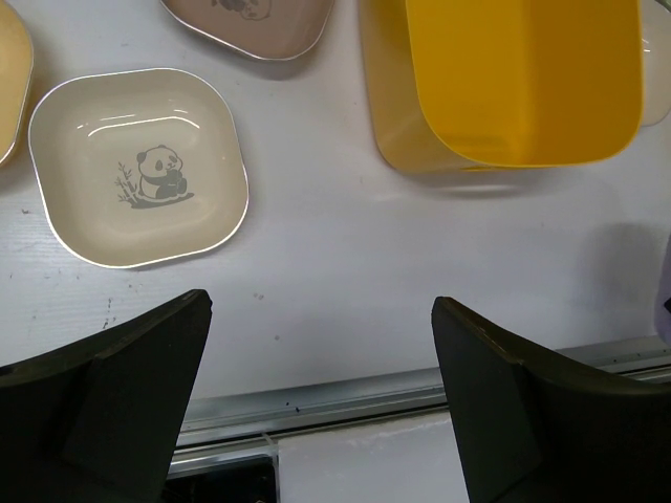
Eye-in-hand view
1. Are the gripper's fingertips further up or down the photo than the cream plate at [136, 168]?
down
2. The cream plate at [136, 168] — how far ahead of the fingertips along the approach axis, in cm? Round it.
18 cm
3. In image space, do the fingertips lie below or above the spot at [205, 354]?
above
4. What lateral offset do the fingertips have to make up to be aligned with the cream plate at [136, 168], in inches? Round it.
left by 6 in
